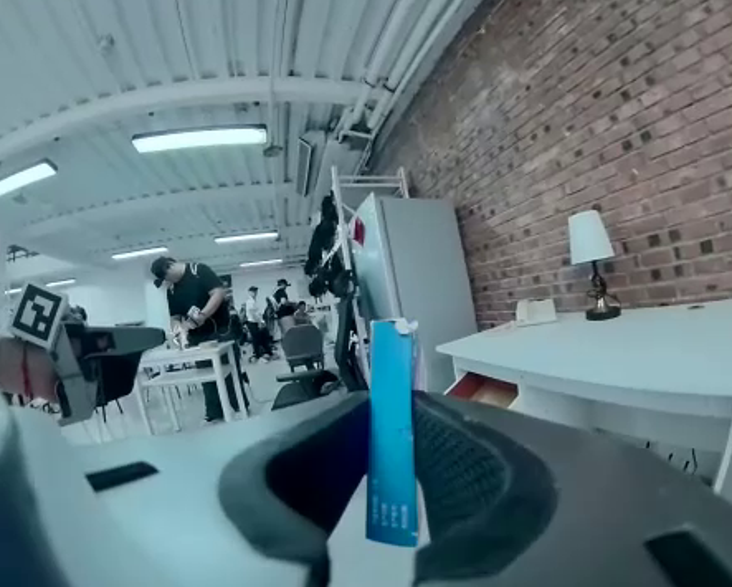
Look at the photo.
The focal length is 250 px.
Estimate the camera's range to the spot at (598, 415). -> 2.2ft
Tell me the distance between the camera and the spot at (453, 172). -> 4.7ft
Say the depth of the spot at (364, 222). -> 4.6ft
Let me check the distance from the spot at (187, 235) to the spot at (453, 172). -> 15.7ft
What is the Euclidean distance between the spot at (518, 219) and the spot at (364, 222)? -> 2.7ft
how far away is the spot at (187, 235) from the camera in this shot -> 13.6ft
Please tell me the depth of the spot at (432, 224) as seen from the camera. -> 4.4ft
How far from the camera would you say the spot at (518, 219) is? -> 3.5ft
